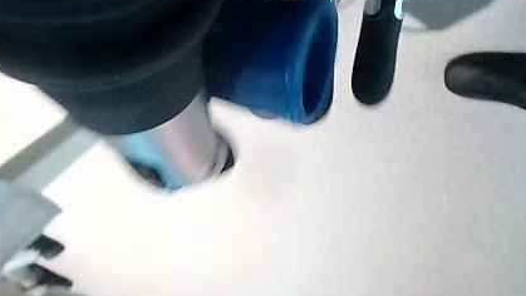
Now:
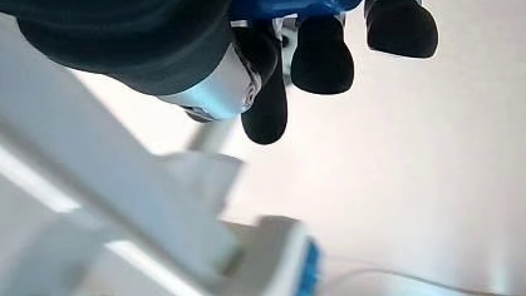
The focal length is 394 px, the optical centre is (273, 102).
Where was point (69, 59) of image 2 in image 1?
on the gripper
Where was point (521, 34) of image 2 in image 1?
[415, 135]
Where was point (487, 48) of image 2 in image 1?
[382, 140]
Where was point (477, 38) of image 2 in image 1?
[375, 128]
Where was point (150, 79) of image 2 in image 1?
on the gripper
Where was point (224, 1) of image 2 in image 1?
on the gripper
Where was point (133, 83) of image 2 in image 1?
on the gripper
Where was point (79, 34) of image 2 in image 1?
on the gripper
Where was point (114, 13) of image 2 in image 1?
on the gripper
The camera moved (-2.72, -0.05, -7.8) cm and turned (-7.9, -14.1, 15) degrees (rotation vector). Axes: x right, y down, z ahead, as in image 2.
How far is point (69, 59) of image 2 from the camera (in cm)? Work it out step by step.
Match in image 1: it moves with the camera, so can't triangulate
Depth ~ 6.9 cm
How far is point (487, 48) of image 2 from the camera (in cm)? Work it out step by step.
Match in image 1: (382, 140)
Lens distortion: small
Without the rotation = (382, 140) rotated by (7.9, 14.1, -15) degrees = (495, 41)
Shift in x = 495 - 487 = 8 px, too small to triangulate
Depth ~ 65.4 cm
